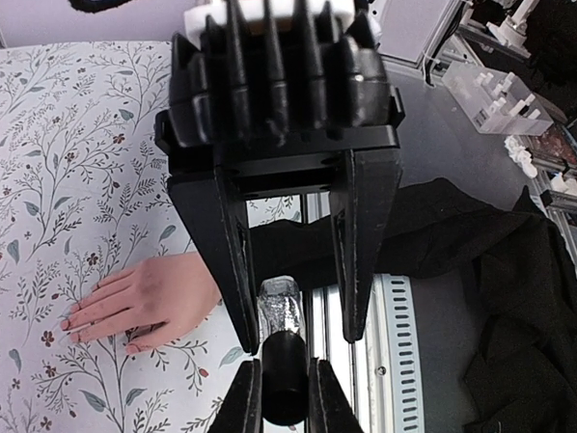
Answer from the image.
* **range to pixel (119, 48) (centimeters):** 50.8
* **depth gap pixel (562, 309) vs pixel (207, 265) (centimeters):** 26.2
* **which farther pixel (421, 284) or pixel (143, 312):** pixel (421, 284)
* **distance between pixel (119, 48) and pixel (143, 312) (centimeters):** 50.0
* **pixel (124, 168) depth estimate (centimeters):** 38.8
* **pixel (544, 90) range from camera (centimeters):** 215.5
